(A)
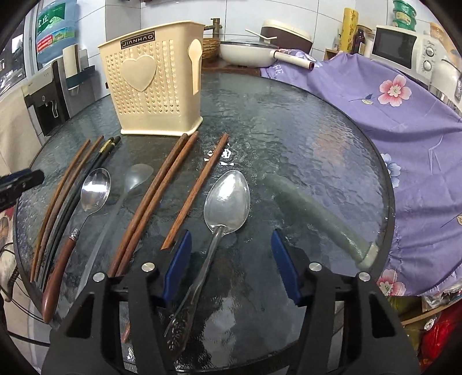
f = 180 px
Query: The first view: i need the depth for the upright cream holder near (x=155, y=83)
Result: 18.3 centimeters
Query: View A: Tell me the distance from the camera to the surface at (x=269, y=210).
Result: 16.1 centimeters
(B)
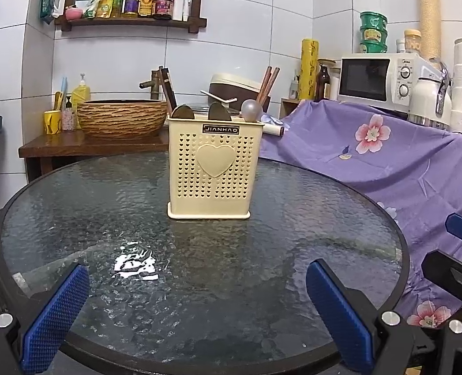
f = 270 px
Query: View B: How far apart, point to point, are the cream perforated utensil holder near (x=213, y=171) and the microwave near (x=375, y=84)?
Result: 97.9 centimeters
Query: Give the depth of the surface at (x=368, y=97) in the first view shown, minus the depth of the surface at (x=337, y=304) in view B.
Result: 40.5 centimeters
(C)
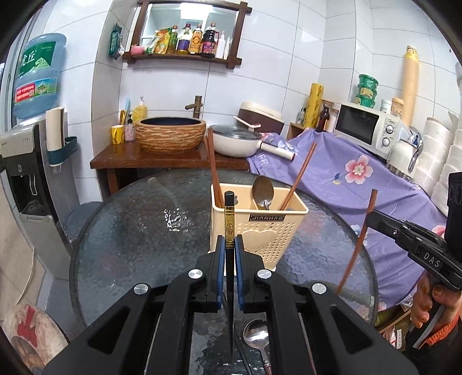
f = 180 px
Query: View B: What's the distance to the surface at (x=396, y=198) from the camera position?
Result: 74.2 centimeters
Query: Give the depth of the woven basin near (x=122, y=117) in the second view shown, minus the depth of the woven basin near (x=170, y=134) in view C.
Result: 17.3 centimeters
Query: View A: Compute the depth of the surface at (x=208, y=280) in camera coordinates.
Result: 11.6 centimeters
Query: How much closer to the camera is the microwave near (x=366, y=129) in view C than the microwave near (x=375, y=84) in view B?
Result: 25.8 centimeters
